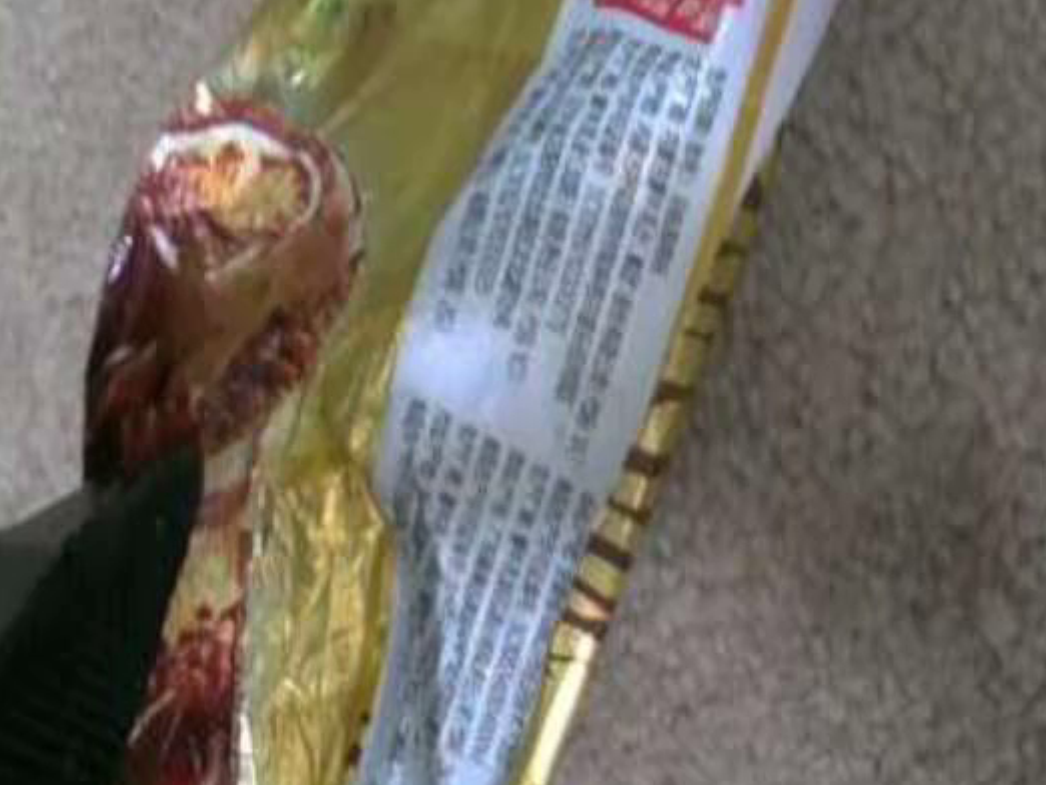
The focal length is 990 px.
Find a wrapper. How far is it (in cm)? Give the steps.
Position in the image: (431, 247)
Edges: (103, 301), (649, 506)
Apparent span = √((649 − 103)² + (506 − 301)²) = 583 px
Physical span ≈ 6.7 cm
Distance from the camera = focal length × physical span / apparent span = 990 × 6.7 / 583 = 11.4 cm
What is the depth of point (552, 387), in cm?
12.3
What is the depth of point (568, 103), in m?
0.121
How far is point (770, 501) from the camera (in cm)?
13.6
